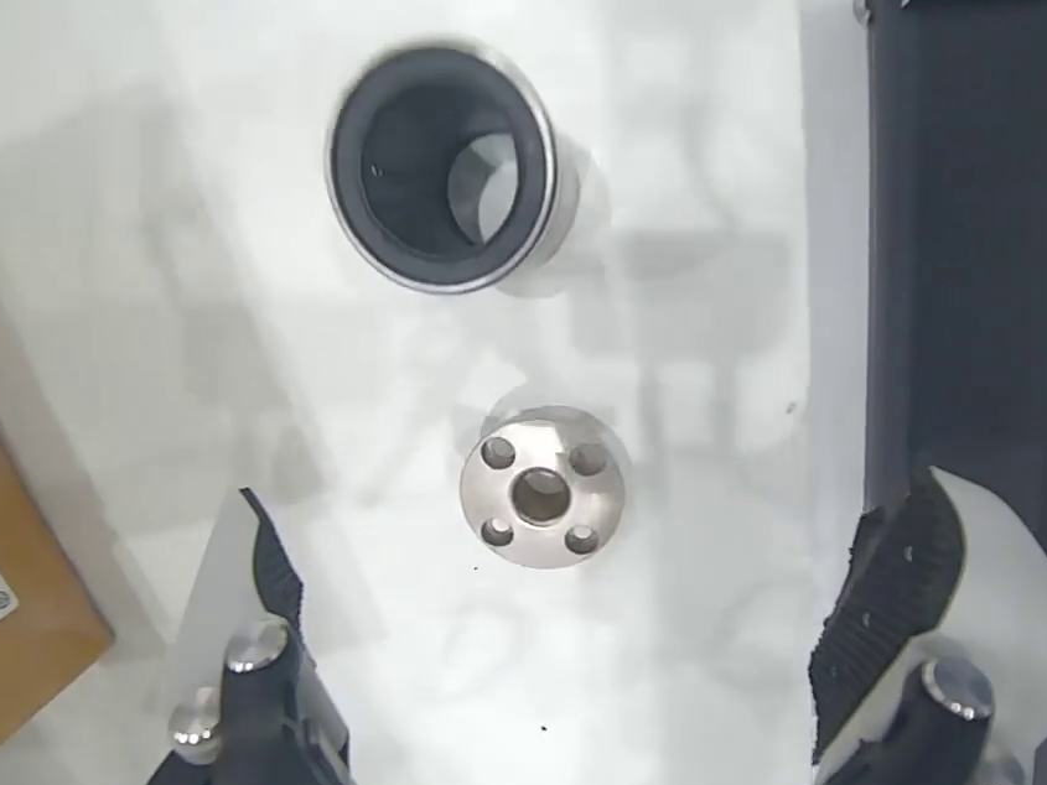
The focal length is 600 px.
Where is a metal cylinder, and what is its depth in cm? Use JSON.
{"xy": [454, 187], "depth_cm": 19.1}
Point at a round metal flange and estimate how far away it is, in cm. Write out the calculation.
Location: (542, 492)
Opposite edges: (463, 506), (621, 474)
Size in pixels = √((621 - 463)² + (506 - 474)²) = 161 px
Actual size ≈ 5.6 cm
Depth = focal length × actual size / size in pixels = 600 × 5.6 / 161 = 20.9 cm
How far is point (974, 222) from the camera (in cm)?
68.0
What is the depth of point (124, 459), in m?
0.24
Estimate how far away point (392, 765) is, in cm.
29.0
